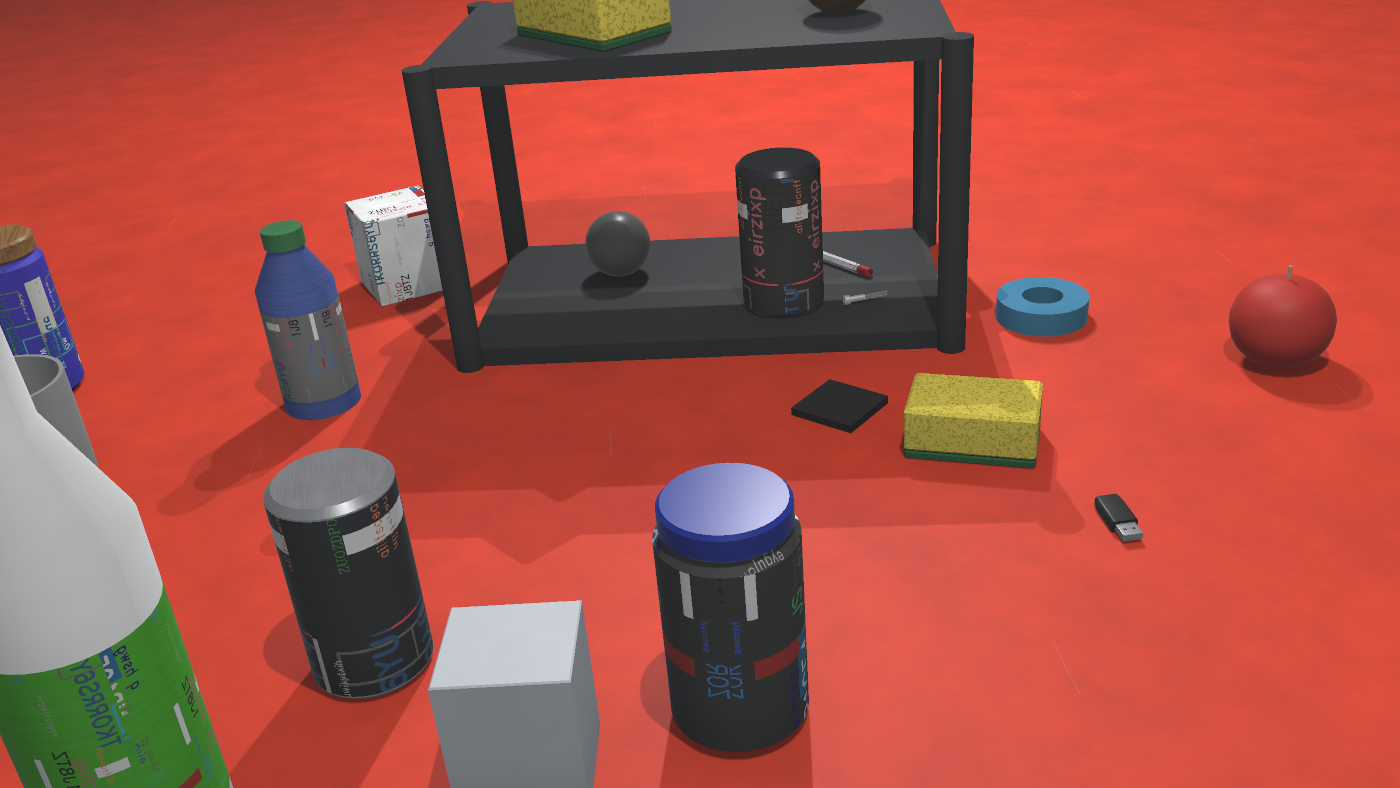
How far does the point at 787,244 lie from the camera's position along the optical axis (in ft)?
3.24

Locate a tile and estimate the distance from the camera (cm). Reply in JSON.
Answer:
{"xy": [839, 405], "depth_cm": 91.0}

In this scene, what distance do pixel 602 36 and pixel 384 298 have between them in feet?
1.17

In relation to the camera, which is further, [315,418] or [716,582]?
[315,418]

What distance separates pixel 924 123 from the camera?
43.73 inches

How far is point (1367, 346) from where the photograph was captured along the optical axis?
94.1 centimetres

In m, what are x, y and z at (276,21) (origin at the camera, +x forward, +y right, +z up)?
(2.297, -0.763, 0.671)

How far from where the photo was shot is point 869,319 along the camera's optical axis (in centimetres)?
100.8

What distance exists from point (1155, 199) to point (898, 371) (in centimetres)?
42.8

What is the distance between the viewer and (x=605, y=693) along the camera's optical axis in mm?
673

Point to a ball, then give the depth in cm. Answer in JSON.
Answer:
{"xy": [617, 243], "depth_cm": 108.4}

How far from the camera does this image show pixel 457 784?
1.947ft

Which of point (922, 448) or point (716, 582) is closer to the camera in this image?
point (716, 582)

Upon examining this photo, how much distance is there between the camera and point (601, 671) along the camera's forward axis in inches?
27.09

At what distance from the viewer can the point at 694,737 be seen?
0.63 meters

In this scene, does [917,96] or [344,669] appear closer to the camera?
[344,669]

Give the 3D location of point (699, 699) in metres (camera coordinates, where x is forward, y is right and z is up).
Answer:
(0.611, 0.000, -0.146)

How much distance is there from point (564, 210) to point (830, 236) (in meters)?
0.31

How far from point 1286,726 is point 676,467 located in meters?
0.40
